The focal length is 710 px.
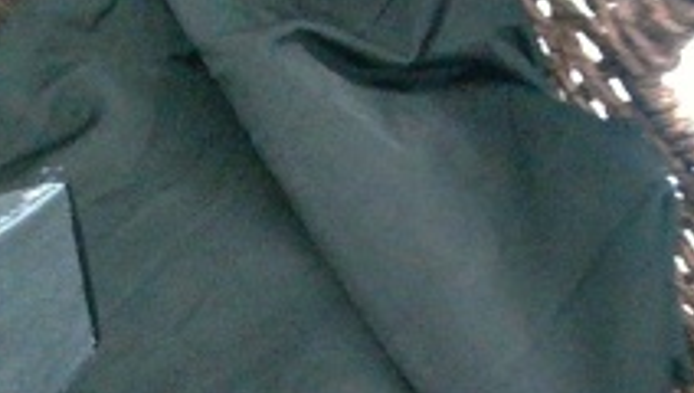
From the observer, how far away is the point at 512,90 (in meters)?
0.178

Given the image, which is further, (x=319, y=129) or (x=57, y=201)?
(x=319, y=129)

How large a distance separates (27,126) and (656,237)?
149 millimetres

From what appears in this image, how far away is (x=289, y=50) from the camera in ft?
0.509

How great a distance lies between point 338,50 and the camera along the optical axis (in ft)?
0.540

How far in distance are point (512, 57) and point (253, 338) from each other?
93 mm

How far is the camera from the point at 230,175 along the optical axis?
0.542ft

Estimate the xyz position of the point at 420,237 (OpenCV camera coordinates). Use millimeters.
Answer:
(15, 9, 147)

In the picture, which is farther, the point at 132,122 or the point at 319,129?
the point at 132,122

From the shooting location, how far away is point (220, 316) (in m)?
0.142

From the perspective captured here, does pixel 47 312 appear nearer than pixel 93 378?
Yes

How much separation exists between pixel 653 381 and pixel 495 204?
0.051 meters

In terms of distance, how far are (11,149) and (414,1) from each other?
4.08 inches

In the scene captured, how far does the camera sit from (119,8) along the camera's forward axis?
0.188m

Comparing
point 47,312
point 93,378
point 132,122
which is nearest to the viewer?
point 47,312

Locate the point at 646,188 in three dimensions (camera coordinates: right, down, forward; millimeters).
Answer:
(63, -2, 148)

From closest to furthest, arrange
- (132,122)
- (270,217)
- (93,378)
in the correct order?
(93,378)
(270,217)
(132,122)

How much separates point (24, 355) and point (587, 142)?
0.125 m

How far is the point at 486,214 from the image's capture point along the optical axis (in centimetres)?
15.9

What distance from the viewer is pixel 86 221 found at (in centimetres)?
15.7

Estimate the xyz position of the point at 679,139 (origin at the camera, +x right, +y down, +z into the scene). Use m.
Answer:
(0.072, -0.012, 0.152)

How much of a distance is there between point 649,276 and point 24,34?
0.163 meters

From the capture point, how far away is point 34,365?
0.256 feet
